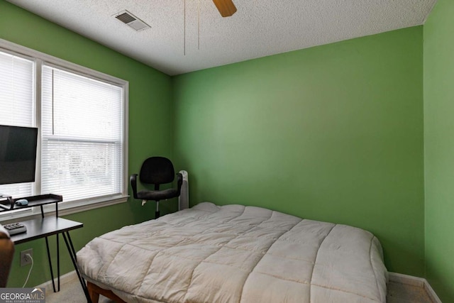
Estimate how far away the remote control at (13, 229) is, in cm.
168.8
